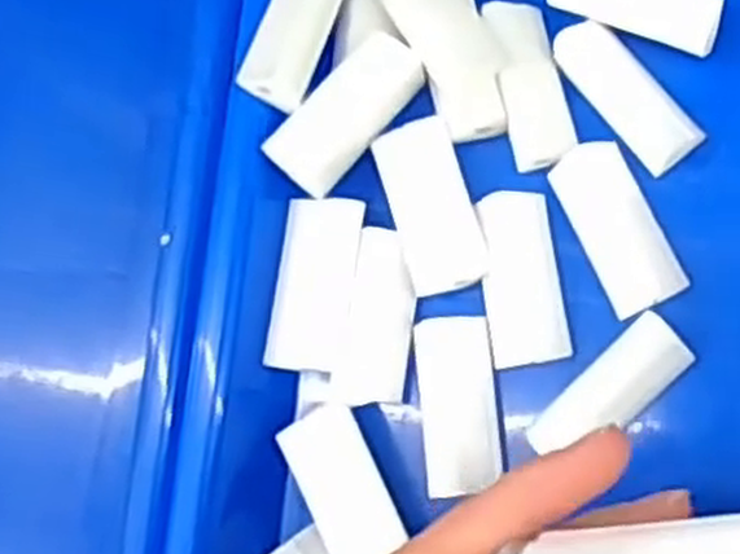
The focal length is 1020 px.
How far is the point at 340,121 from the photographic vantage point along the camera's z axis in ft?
0.92

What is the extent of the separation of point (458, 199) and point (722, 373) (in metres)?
0.08

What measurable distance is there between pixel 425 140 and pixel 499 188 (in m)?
0.02

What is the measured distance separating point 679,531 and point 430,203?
0.13 meters

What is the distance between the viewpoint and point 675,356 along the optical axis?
0.842 feet

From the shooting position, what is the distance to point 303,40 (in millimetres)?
277

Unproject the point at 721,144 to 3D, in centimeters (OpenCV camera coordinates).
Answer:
(9.4, -3.6, 26.5)

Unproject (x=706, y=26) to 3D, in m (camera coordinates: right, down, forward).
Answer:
(0.089, -0.067, 0.259)

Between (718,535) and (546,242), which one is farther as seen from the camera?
(546,242)

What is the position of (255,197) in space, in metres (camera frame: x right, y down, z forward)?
(-0.029, -0.021, 0.281)

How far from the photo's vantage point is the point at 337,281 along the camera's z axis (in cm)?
28.0

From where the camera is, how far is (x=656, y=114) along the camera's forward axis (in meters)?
0.27

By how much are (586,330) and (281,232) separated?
0.09m

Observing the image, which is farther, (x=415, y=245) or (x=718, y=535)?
(x=415, y=245)

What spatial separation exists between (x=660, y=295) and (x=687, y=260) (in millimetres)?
12

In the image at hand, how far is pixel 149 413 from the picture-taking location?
28.3 cm

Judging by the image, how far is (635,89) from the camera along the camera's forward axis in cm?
27.2

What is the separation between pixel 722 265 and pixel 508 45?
84 millimetres

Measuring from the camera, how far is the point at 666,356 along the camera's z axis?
0.26 m

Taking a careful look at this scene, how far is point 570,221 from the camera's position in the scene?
0.27 m
